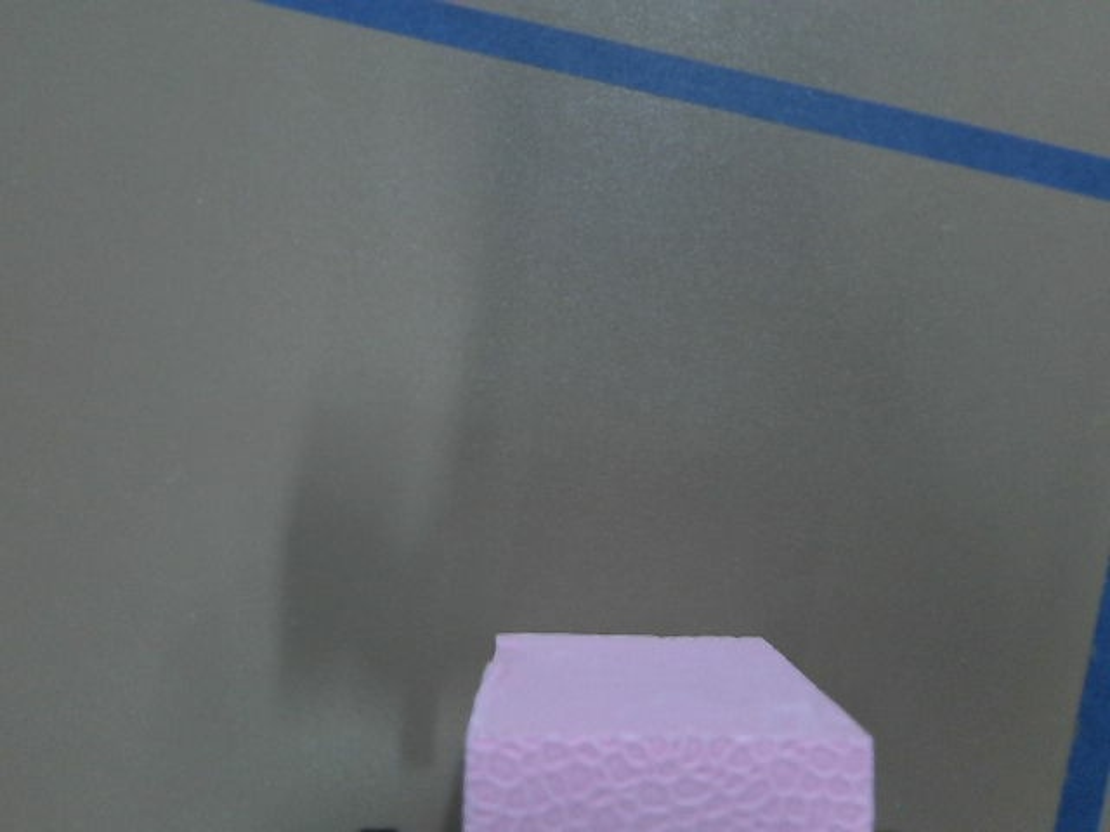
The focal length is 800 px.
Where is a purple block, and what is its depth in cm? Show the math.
Position in the image: (599, 732)
Opposite edges: (469, 733), (864, 733)
Size in the image = 864 - 469 = 395 px
Actual size: about 6.0 cm
Depth = focal length * actual size / size in the image = 800 * 6.0 / 395 = 12.2 cm
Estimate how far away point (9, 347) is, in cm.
18.2
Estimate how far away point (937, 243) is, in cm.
18.7
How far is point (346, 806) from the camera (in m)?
0.179
